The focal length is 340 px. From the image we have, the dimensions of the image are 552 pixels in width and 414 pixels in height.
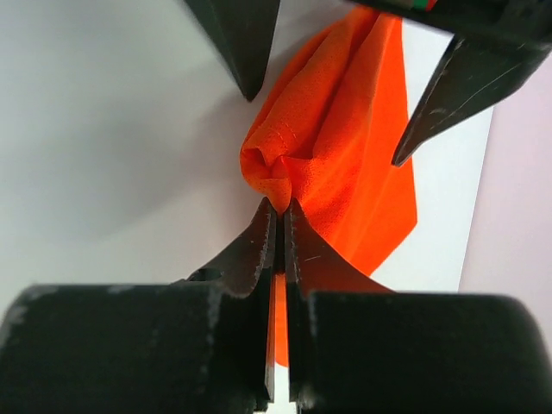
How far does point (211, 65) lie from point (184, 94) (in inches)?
0.96

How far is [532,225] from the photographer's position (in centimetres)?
45.7

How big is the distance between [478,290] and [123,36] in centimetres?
58.9

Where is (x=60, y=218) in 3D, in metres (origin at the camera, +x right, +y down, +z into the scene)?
(-0.101, 0.009, 0.159)

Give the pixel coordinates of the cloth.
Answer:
[345, 147]

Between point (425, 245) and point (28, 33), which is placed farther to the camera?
point (425, 245)

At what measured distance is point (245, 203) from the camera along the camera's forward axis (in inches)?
9.00

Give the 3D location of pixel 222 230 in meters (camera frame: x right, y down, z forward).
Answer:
(-0.036, 0.020, 0.220)

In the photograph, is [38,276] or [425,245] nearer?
[38,276]

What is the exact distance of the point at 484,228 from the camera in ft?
1.661

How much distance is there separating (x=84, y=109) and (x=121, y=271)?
0.273ft

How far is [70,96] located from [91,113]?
0.011m

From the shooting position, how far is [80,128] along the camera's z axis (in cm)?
15.8

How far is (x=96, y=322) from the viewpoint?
39mm

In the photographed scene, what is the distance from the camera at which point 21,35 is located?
0.139m

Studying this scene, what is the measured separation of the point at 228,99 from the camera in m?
0.206

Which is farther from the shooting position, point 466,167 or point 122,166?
point 466,167

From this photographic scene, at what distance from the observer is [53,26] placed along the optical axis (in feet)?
0.476
